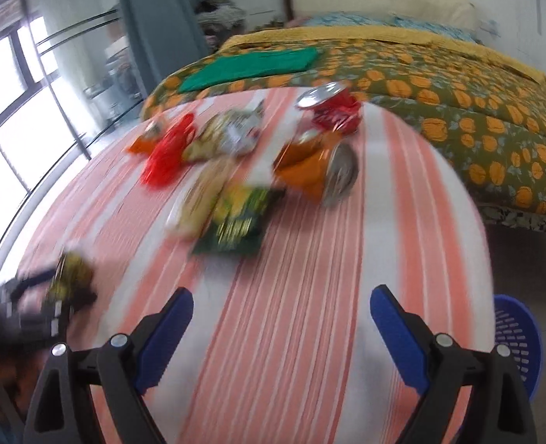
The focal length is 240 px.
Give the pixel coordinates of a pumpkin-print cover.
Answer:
[474, 98]

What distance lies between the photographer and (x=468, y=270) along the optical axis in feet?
0.416

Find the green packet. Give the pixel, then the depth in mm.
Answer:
[236,223], 177 mm

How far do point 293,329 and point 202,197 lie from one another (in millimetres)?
129

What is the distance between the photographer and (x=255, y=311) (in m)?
0.145

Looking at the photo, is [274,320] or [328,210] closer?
[274,320]

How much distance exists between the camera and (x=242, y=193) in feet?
0.632

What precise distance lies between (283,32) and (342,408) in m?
1.234

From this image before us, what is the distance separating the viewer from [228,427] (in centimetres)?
9.7

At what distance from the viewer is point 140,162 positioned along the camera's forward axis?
0.320 m

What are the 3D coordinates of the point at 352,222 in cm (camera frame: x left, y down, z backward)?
(-6.1, 0.0, -17.7)

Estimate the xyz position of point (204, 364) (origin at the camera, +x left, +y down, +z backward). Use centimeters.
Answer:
(4.3, 8.8, -12.6)

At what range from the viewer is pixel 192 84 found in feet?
1.730

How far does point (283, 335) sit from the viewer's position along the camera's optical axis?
0.132m

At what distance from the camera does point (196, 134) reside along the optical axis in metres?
0.278

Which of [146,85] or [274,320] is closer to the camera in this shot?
[274,320]

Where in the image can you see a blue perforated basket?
(518, 344)

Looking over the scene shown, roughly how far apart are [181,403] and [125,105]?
2850mm

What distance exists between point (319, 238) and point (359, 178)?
7.7cm

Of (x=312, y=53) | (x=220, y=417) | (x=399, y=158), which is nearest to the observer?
(x=220, y=417)
